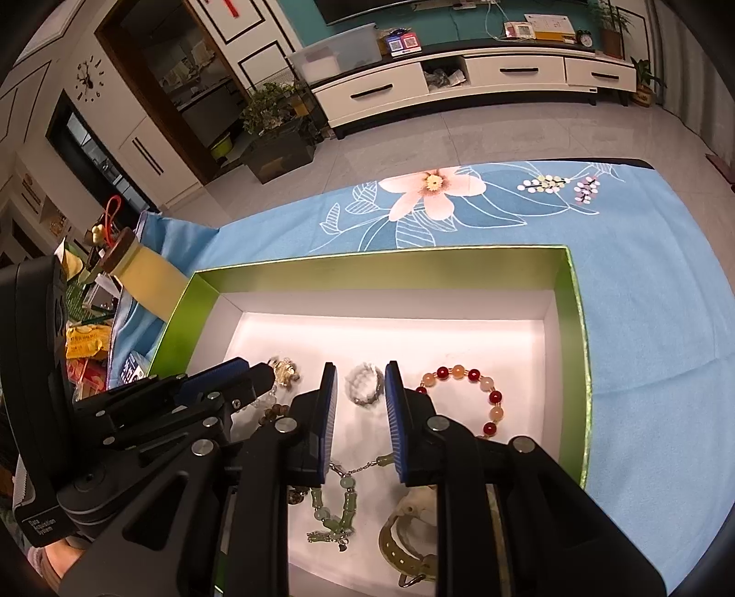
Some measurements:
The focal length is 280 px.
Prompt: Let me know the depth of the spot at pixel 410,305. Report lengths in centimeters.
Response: Approx. 18cm.

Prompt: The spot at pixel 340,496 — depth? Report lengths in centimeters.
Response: Approx. 15cm.

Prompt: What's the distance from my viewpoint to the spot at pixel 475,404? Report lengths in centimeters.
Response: Approx. 15cm.

